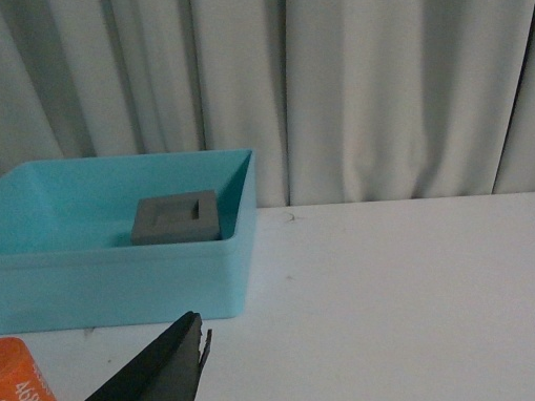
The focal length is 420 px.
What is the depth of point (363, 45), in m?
0.52
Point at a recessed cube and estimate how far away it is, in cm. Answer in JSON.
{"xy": [183, 216], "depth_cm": 46.8}
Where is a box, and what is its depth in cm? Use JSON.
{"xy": [54, 226], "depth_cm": 59.9}
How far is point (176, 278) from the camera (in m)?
0.40
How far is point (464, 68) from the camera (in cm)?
53.9
